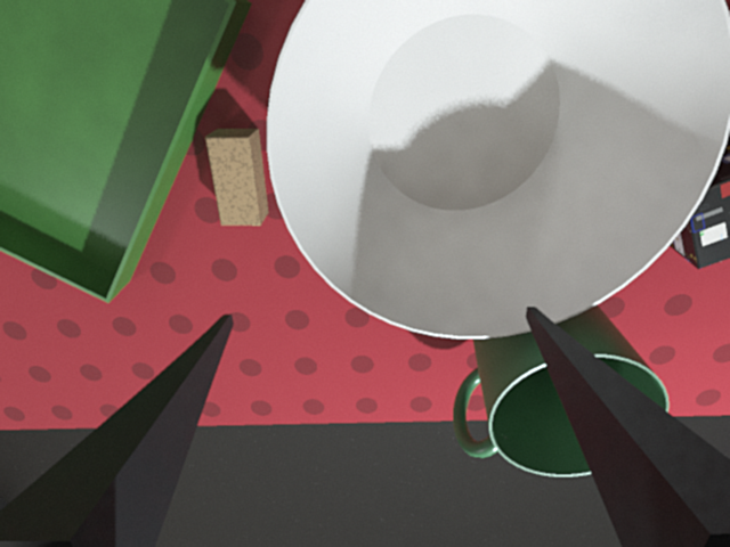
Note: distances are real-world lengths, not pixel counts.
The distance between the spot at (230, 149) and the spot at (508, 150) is 16.5 cm.
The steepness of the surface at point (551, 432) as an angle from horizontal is 88°.
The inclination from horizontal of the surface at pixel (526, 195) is 61°.
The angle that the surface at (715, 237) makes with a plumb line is 90°.
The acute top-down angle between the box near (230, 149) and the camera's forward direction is 5°.
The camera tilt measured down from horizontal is 60°.
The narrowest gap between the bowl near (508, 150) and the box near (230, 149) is 4.9 cm.
